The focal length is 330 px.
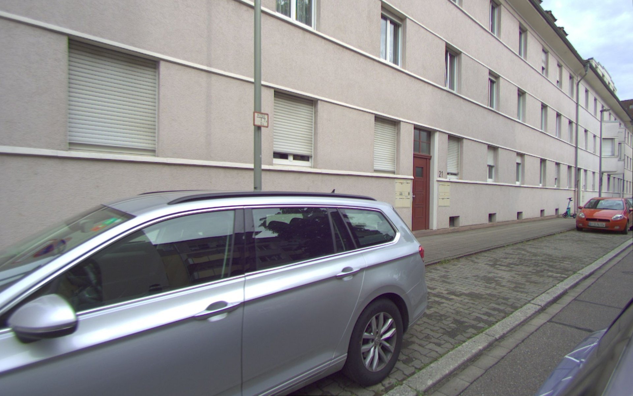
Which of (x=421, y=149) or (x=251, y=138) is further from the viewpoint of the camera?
(x=421, y=149)

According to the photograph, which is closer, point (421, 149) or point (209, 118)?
point (209, 118)

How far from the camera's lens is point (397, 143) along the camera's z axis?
379 inches

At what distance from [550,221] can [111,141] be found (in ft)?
63.2

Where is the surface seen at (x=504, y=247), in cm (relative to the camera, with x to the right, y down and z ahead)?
(538, 141, 914)

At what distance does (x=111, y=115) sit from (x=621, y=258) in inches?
446

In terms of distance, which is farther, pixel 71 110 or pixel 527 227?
pixel 527 227

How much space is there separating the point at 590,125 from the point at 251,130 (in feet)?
98.0

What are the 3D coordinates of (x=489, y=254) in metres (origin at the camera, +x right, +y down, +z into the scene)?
(4.35, 1.42, 8.06)

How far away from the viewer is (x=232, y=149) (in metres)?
6.10

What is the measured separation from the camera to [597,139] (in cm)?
2787

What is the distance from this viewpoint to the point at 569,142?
2176 cm

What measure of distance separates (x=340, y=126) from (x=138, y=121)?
14.5 ft

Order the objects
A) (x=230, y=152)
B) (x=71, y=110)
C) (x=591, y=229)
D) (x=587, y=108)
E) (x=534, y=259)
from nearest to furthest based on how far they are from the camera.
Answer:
(x=71, y=110)
(x=230, y=152)
(x=534, y=259)
(x=591, y=229)
(x=587, y=108)

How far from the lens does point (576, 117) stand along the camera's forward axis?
2275 centimetres

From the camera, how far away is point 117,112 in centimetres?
504

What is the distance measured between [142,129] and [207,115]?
41.8 inches

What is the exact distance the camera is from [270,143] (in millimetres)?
6628

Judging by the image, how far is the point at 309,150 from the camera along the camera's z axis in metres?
7.48

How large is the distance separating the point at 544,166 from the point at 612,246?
10848 millimetres

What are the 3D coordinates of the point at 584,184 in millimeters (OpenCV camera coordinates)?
(20406, -680, 24534)

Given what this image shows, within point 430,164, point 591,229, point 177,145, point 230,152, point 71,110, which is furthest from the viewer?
point 591,229

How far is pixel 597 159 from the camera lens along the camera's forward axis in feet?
89.8
